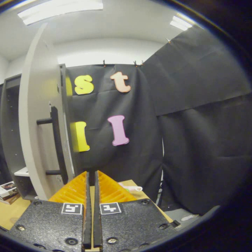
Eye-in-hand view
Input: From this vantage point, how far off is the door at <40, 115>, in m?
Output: 0.139m
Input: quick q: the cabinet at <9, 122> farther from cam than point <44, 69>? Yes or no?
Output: yes
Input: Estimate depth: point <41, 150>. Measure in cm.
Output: 12.4cm
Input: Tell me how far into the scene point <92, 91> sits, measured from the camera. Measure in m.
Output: 0.917m
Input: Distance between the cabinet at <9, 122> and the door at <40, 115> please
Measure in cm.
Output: 45.2cm
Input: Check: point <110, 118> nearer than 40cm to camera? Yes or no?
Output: no
